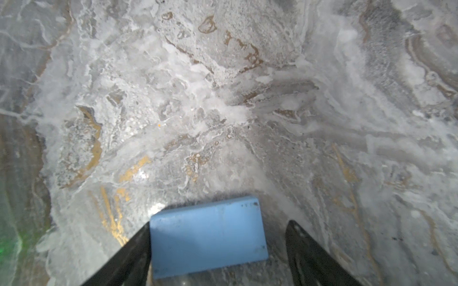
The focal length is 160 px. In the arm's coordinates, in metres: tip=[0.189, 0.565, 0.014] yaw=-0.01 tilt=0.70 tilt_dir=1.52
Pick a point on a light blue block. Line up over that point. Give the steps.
Light blue block: at (207, 236)
Going straight down, the gripper lands at: (222, 231)
Offset right in the picture ~ -0.008 m
Offset up in the picture ~ 0.001 m
Picture right, in the arm's axes = (cos(yaw), sin(yaw)) = (cos(-0.01), sin(-0.01)) = (1.000, -0.010)
Picture up, in the arm's axes = (-sin(yaw), cos(yaw)) = (0.010, 1.000)
Move = offset right * picture right + offset up * picture up = -0.008 * (1.000, -0.010) + 0.001 * (0.010, 1.000) = (-0.008, 0.001) m
Target = tip + move = (0.189, 0.565) + (-0.008, 0.001) = (0.181, 0.566) m
Distance to move = sqrt((-0.008)**2 + 0.001**2) = 0.008 m
Lined up already (within 0.02 m)? 0.008 < 0.02, so yes
